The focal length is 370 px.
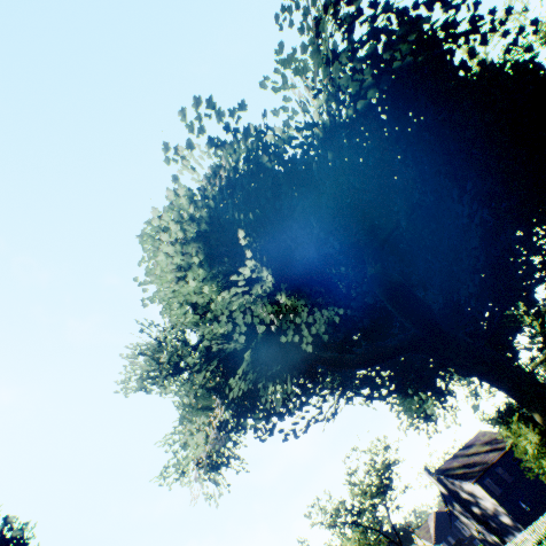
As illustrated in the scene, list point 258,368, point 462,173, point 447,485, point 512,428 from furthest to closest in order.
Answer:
point 447,485, point 512,428, point 462,173, point 258,368

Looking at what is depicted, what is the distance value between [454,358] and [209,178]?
65.2ft

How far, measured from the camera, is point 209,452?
25.2m

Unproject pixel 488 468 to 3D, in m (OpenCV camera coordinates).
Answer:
(26.94, 24.52, 42.81)

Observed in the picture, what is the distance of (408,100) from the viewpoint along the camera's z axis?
650 inches

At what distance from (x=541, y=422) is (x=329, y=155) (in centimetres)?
1951

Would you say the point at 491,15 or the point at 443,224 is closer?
the point at 491,15

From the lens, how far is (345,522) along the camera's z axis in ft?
174

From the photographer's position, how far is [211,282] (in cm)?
1860

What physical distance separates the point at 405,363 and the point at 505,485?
90.9ft

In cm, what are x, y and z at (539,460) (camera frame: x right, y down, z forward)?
(1760, 1238, 2250)

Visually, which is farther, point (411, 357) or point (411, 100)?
point (411, 357)

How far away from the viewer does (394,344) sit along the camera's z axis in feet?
80.3

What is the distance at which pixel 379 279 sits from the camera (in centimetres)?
2108

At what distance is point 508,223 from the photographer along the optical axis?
77.2ft

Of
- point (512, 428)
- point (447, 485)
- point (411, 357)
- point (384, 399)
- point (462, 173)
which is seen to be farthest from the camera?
point (447, 485)

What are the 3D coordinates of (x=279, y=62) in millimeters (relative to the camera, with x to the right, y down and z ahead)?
(349, -10152, 19093)

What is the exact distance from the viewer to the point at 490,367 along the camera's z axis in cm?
2222

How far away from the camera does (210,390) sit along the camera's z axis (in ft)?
92.3

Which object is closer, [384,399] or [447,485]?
[384,399]

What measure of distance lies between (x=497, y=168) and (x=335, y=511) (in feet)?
168

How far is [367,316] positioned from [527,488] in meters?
34.0

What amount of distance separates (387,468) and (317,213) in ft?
153
